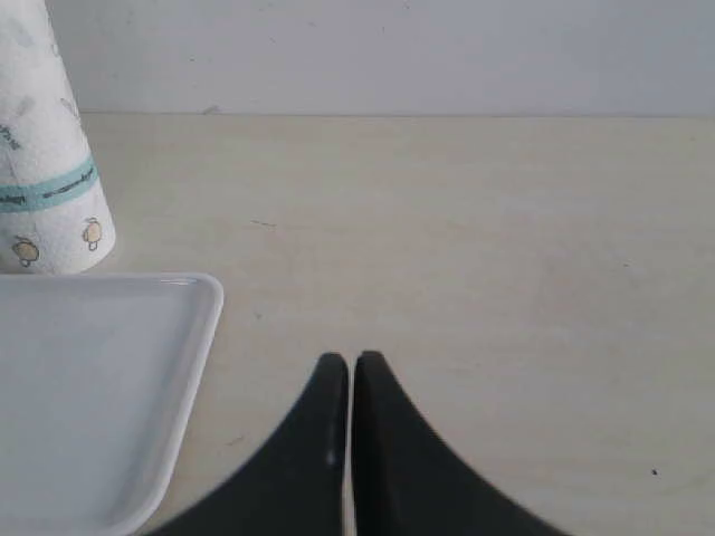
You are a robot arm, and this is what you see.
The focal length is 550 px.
<question>how far till the fingertips are even with the roll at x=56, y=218
Roughly is fine.</question>
<answer>Estimated 279 millimeters.</answer>
<question>Would you say the roll is left or right of the gripper?</question>
<answer>Left, that's it.</answer>
